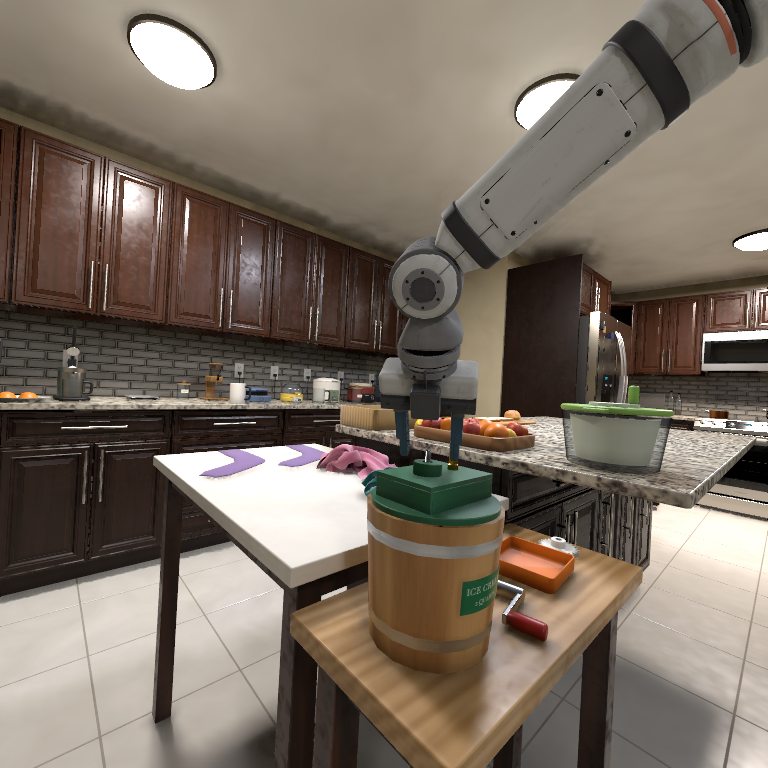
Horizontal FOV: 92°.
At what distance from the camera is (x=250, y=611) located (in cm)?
173.0

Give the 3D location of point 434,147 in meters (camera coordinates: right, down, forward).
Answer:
(0.298, -1.394, 2.191)

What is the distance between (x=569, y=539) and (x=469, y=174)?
223.3 cm

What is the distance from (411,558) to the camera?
42.1 cm

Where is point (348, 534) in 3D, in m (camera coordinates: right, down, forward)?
(-0.062, 0.263, 0.649)

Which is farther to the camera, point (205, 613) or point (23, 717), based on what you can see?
point (205, 613)

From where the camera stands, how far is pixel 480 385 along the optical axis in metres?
3.837

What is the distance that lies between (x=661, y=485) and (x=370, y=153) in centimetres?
232.2

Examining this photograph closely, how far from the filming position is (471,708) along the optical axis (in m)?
0.378

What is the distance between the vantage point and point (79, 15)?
4.894 feet

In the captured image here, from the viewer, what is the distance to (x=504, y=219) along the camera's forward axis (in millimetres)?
308

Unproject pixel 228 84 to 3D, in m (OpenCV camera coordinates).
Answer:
(-0.754, -1.452, 1.802)

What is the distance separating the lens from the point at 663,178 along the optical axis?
237.6 centimetres

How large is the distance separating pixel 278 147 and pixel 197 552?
252.7 centimetres

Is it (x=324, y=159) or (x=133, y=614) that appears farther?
(x=324, y=159)

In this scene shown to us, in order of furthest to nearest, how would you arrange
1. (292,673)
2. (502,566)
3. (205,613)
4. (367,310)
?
(367,310) > (205,613) > (502,566) > (292,673)

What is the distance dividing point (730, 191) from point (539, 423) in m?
2.109

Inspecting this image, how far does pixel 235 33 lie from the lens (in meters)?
1.533

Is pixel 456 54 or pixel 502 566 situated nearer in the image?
pixel 502 566

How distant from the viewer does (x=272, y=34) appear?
5.016 ft

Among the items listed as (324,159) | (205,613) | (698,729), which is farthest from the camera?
(324,159)

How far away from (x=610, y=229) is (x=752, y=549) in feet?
8.896

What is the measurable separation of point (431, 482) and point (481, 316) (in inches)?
143.38
